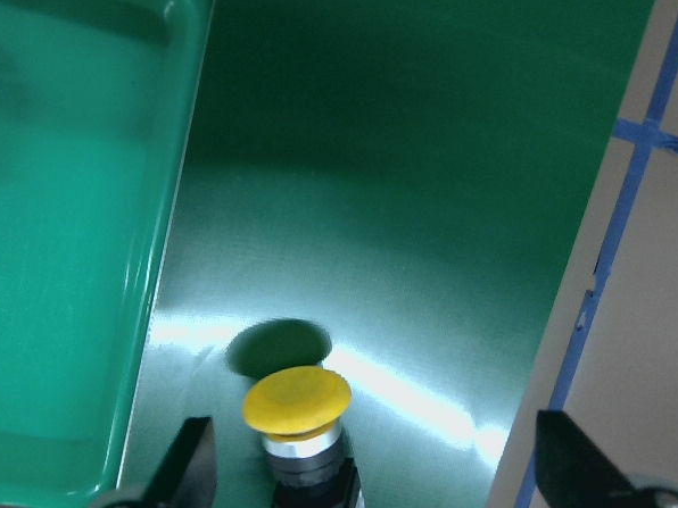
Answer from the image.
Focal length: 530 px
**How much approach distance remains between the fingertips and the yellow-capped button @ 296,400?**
Around 2.5 centimeters

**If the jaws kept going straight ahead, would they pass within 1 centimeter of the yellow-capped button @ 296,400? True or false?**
False

